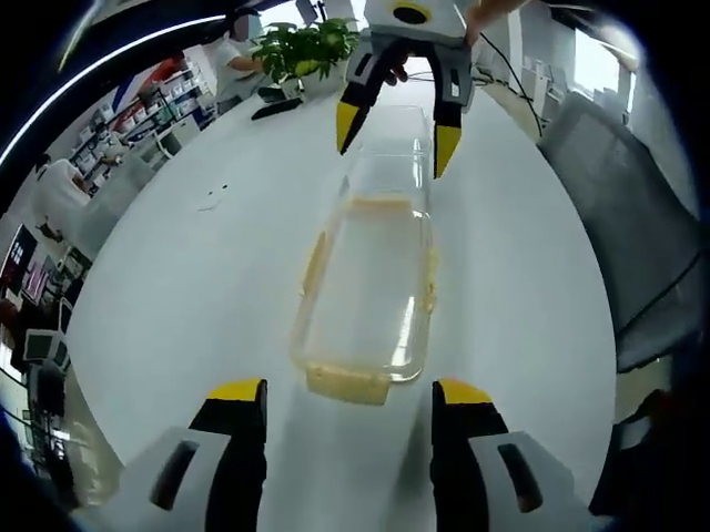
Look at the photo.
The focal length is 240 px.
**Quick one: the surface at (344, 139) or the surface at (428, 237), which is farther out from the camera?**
The surface at (428, 237).

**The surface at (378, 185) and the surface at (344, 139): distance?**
4.3 in.

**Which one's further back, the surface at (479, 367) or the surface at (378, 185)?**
The surface at (378, 185).

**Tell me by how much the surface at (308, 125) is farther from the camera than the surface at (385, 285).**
9.3 in.

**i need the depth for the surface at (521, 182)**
9.8 in.

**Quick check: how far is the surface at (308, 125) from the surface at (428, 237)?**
15.8 in.

